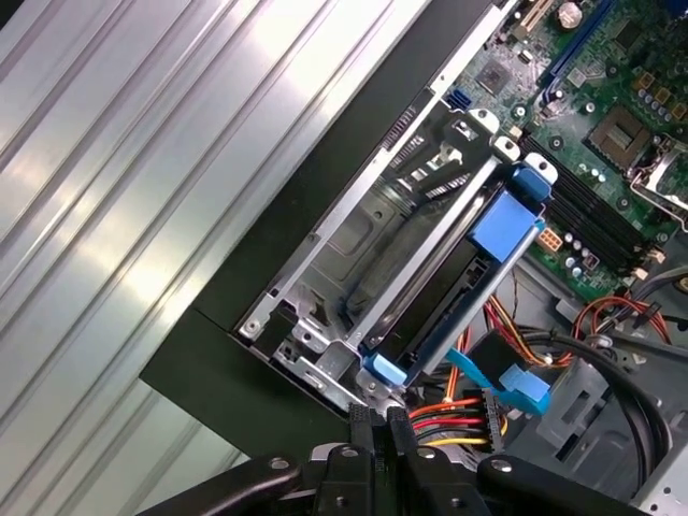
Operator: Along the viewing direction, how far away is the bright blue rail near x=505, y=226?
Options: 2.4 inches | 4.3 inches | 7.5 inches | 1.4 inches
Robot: 7.5 inches
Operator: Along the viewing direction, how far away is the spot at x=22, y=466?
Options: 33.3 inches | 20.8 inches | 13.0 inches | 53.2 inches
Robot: 13.0 inches
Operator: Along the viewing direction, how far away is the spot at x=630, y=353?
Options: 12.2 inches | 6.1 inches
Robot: 12.2 inches
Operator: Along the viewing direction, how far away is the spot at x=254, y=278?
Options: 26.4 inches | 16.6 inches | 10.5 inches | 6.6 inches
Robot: 6.6 inches
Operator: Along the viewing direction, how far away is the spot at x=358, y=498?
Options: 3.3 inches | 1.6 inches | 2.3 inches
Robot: 3.3 inches
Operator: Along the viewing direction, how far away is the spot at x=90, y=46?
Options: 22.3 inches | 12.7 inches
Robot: 12.7 inches
